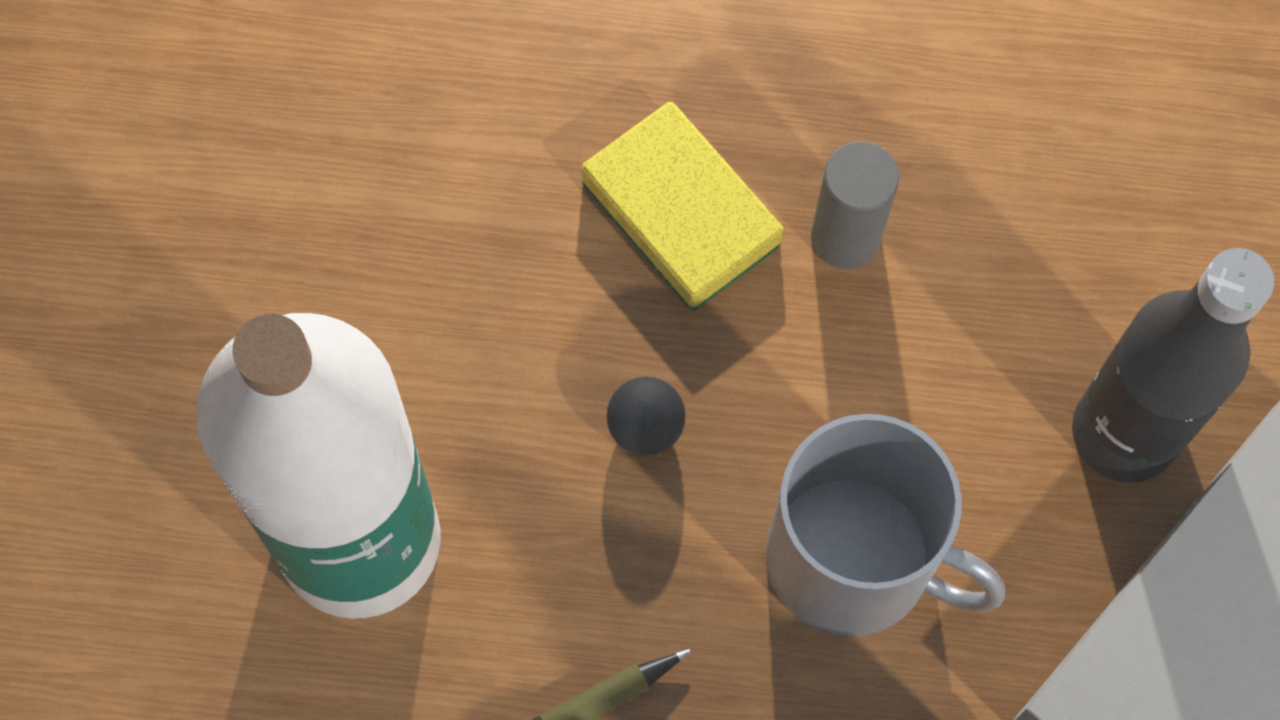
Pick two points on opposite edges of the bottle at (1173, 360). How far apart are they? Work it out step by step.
True size ≈ 5.9 cm
Edge pixels: (1126, 329), (1228, 397)
Size in the image = √((1228 − 1126)² + (397 − 329)²) = 123 px
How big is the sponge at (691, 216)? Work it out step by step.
True size ≈ 10.5 cm
Edge pixels: (622, 135), (741, 275)
Size in the image = √((741 − 622)² + (275 − 135)²) = 184 px
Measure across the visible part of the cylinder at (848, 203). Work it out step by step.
True size ≈ 3.9 cm
Edge pixels: (819, 196), (889, 214)
Size in the image = √((889 − 819)² + (214 − 196)²) = 72 px
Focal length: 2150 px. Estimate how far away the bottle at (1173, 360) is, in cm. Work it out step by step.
Distance = focal length × true size / size in the image = 2150 × 5.9 / 123 = 103.1 cm
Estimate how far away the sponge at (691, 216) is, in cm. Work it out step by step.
Distance = focal length × true size / size in the image = 2150 × 10.5 / 184 = 122.7 cm
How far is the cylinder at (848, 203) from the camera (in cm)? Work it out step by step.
Distance = focal length × true size / size in the image = 2150 × 3.9 / 72 = 116.5 cm
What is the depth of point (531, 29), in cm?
126.1
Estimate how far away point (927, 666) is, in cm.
114.1
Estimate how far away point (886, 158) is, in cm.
114.1
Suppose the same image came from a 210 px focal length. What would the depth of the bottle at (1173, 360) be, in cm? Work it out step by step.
Distance = focal length × true size / size in the image = 210 × 5.9 / 123 = 10.1 cm
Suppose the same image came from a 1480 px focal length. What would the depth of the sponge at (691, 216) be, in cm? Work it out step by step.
Distance = focal length × true size / size in the image = 1480 × 10.5 / 184 = 84.5 cm
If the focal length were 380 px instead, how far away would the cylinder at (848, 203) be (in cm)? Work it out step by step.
Distance = focal length × true size / size in the image = 380 × 3.9 / 72 = 20.6 cm
